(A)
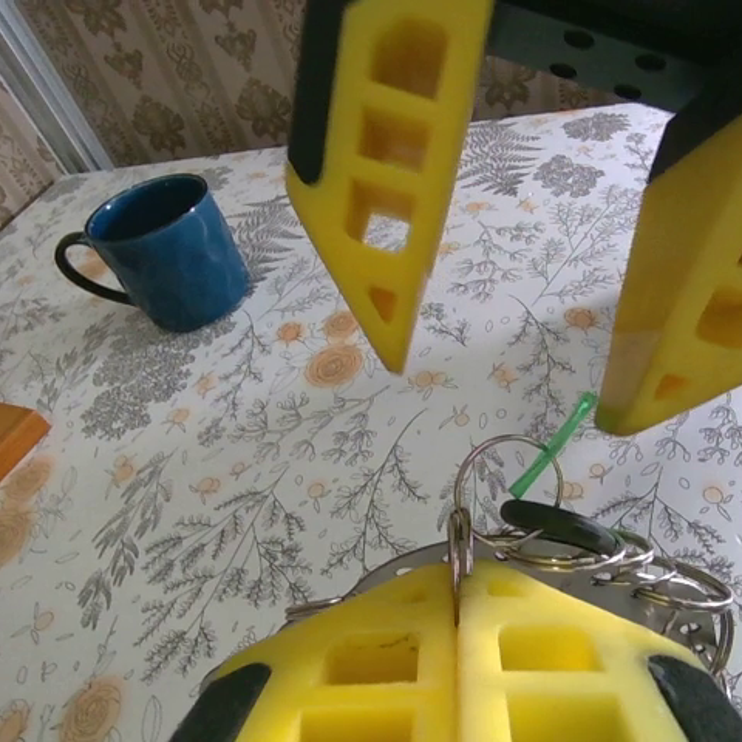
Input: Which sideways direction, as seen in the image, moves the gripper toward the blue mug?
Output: Left
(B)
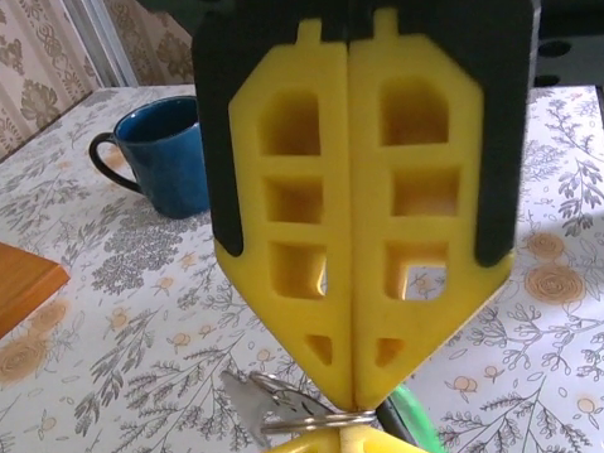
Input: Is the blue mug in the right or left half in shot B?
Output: Left
